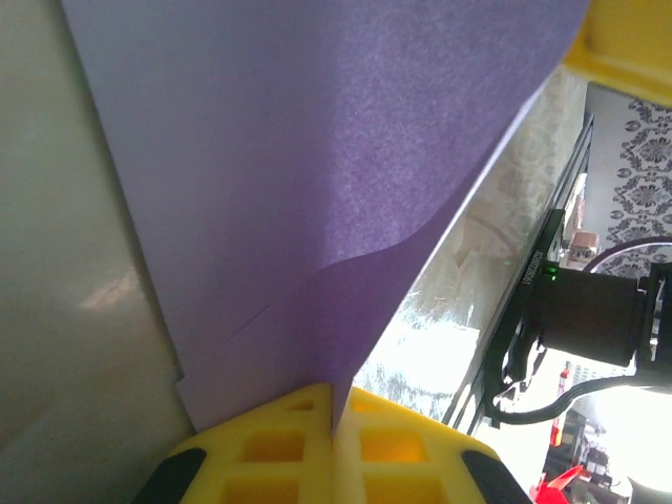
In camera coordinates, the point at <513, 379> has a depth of 27.8 cm.
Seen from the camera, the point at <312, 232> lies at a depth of 7.8 cm.
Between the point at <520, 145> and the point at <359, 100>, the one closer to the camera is the point at <359, 100>.
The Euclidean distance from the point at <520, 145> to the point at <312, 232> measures 19.6 cm.
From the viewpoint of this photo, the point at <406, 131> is 8.0 cm away.
